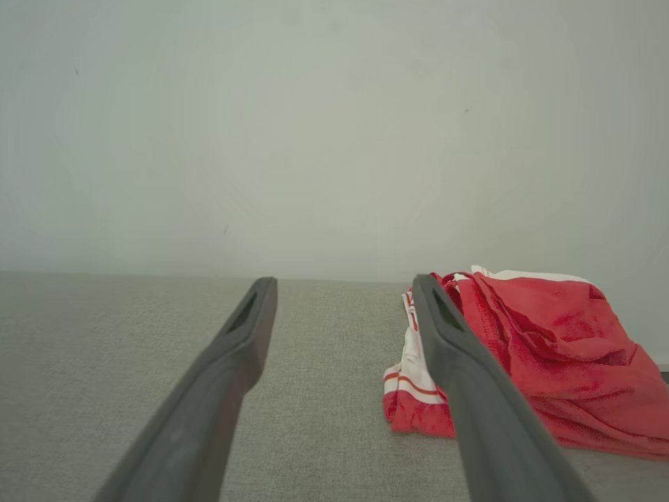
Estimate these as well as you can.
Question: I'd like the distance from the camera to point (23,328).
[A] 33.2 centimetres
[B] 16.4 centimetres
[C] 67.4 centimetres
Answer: A

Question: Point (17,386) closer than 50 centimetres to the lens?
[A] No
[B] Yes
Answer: B

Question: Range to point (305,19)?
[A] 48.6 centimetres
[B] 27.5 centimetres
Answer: A

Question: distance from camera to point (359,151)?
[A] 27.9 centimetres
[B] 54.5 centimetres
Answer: B

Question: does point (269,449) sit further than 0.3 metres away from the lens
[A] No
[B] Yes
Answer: A

